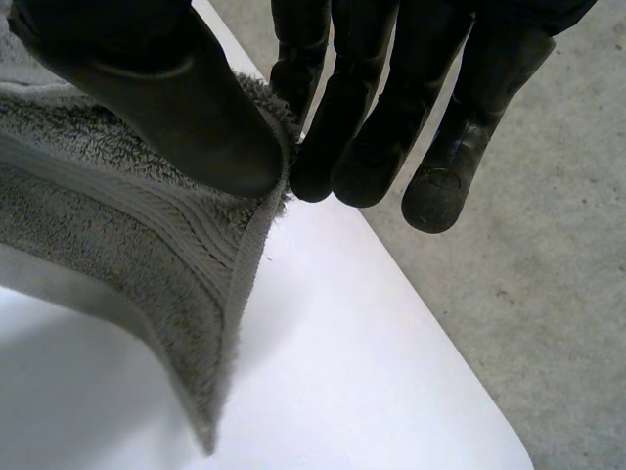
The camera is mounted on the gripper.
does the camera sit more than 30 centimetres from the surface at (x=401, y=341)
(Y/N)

Y.

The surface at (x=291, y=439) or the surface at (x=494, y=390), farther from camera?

The surface at (x=494, y=390).

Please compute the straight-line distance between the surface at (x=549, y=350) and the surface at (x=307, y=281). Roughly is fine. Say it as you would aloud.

Forty centimetres.

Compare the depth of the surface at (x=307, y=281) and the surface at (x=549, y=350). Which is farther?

The surface at (x=549, y=350).

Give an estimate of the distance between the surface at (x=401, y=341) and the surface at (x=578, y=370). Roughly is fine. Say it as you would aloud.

Twenty-eight centimetres.

